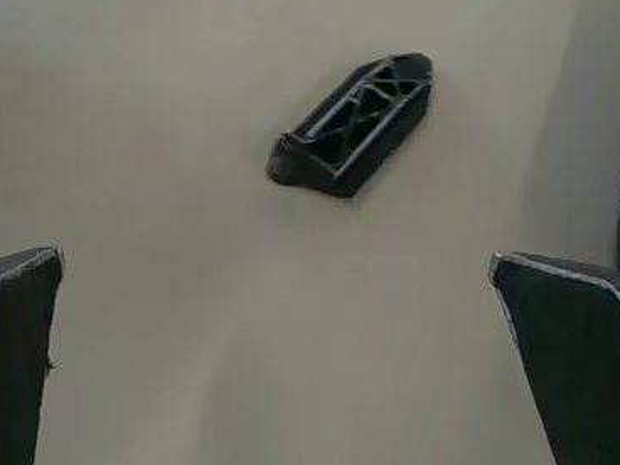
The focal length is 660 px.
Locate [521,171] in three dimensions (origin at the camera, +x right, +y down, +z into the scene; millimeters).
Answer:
(66, -19, 212)

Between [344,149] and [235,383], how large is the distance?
7.7 cm

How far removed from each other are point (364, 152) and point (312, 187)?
0.019 meters

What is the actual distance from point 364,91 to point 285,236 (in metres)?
0.054

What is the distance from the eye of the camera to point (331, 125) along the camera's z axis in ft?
0.673

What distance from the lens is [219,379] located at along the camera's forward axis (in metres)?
0.166

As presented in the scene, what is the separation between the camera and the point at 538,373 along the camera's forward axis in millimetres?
95

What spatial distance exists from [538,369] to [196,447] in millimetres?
89

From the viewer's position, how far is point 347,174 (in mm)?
199

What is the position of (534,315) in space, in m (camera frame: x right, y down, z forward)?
(0.031, 0.011, 0.095)

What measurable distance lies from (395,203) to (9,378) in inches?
5.69

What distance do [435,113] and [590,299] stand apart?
0.146 metres

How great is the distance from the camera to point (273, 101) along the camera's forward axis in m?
0.221

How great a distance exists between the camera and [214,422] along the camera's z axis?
160 mm

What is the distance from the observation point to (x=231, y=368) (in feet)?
0.553

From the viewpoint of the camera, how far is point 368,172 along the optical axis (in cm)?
20.6

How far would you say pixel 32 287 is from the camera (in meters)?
0.085

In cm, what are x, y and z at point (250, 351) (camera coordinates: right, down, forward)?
(-1.6, 3.1, 17.2)
